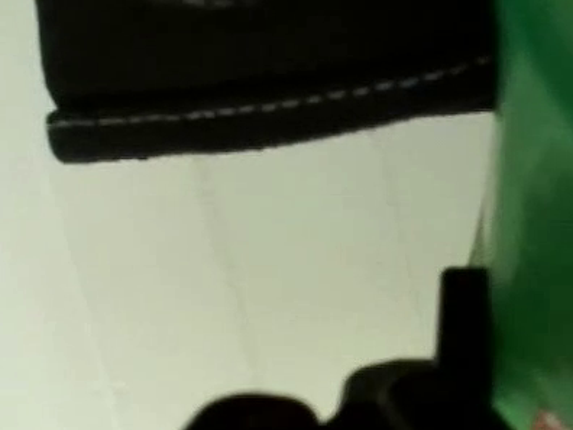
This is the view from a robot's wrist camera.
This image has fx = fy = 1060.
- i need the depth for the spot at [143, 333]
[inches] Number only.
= 19.8
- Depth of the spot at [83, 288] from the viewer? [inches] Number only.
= 20.2
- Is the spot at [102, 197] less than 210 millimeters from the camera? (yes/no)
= No
